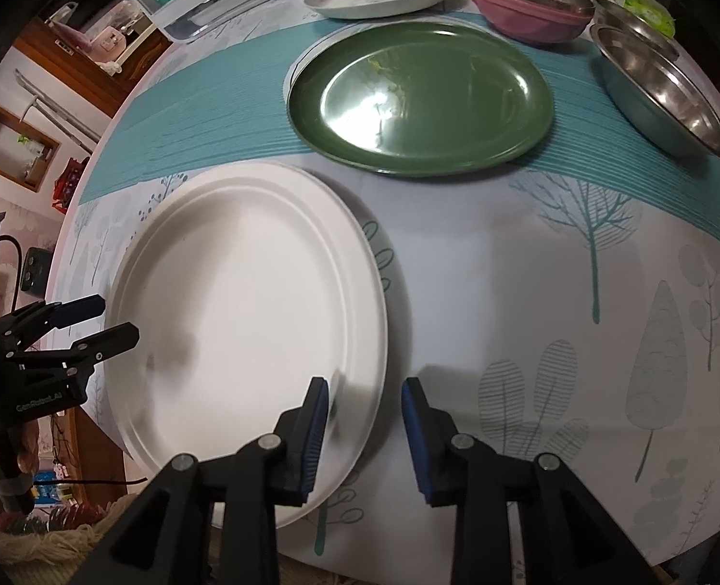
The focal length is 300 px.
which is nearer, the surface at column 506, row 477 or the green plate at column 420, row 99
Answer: the surface at column 506, row 477
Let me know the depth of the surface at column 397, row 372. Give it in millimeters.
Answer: 134 millimeters
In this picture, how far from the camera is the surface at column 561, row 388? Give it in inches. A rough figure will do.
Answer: 4 inches
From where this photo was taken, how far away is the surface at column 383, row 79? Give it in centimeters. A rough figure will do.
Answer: 18 centimeters
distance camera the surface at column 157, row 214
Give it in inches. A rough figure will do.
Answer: 7 inches
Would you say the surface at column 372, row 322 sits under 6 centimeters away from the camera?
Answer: no
